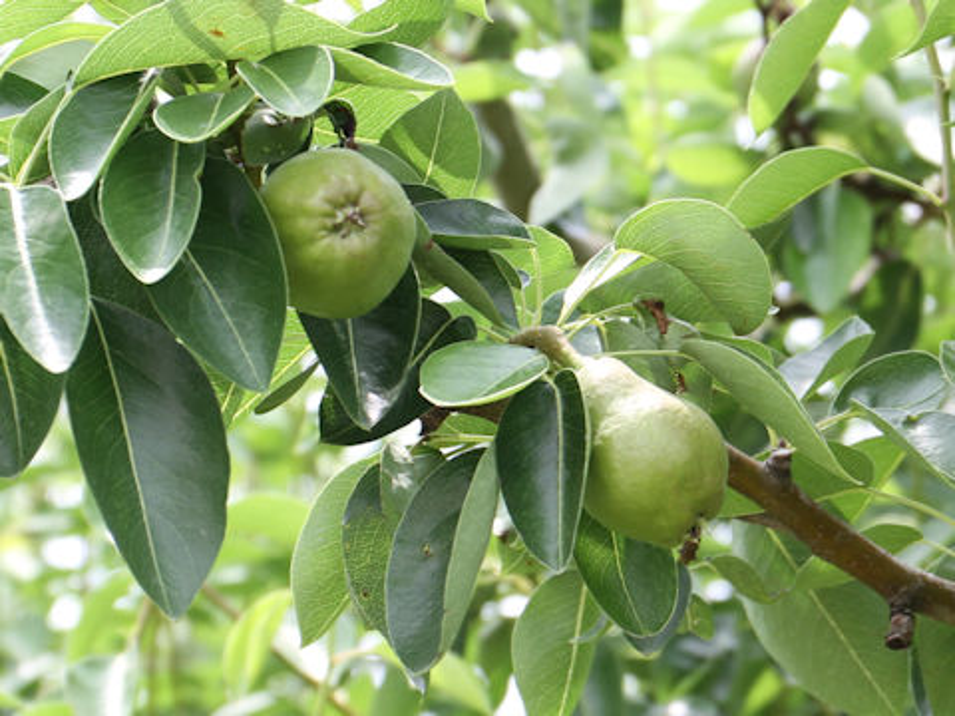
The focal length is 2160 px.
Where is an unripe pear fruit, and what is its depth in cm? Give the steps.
Pixel: (649, 456)
Edge pixels: (599, 358), (687, 534)
Apparent span = √((687 - 599)² + (534 - 358)²) = 197 px
Real span ≈ 5.0 cm
Distance from the camera = focal length × real span / apparent span = 2160 × 5.0 / 197 = 54.8 cm
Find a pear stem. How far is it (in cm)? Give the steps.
Pixel: (550, 345)
Edge pixels: (522, 331), (581, 360)
Apparent span = √((581 - 522)² + (360 - 331)²) = 66 px
Real span ≈ 1.8 cm
Distance from the camera = focal length × real span / apparent span = 2160 × 1.8 / 66 = 58.9 cm
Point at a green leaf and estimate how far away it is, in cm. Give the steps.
Pixel: (150, 450)
Edge pixels: (114, 307), (186, 605)
Apparent span = √((186 - 114)² + (605 - 307)²) = 307 px
Real span ≈ 7.8 cm
Distance from the camera = focal length × real span / apparent span = 2160 × 7.8 / 307 = 54.9 cm
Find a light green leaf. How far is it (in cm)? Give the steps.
Pixel: (705, 255)
Edge pixels: (641, 209), (768, 303)
Apparent span = √((768 - 641)² + (303 - 209)²) = 158 px
Real span ≈ 4.4 cm
Distance from the camera = focal length × real span / apparent span = 2160 × 4.4 / 158 = 60.2 cm
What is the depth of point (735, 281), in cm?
60.0
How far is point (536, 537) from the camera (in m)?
0.54
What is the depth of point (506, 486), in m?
0.56
